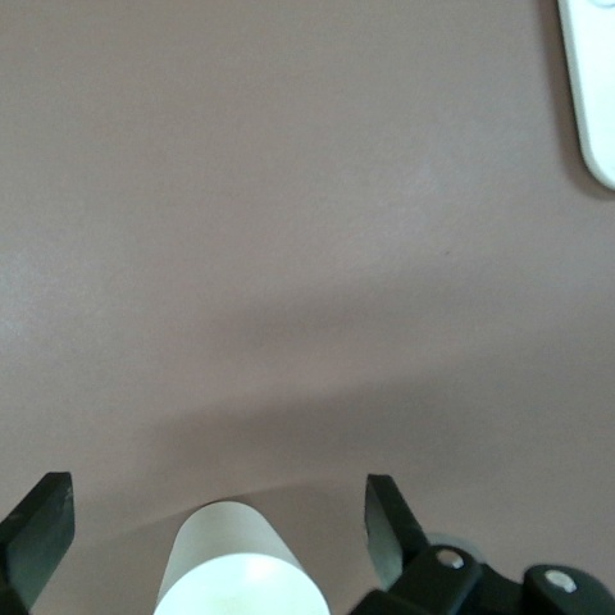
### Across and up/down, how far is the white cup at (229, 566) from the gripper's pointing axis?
0.2 cm to the right and 4.4 cm down

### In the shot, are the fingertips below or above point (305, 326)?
Below

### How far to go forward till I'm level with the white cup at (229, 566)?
Roughly 3.3 cm

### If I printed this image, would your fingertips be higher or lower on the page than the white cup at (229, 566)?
Higher

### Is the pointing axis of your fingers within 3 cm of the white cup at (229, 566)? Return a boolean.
False

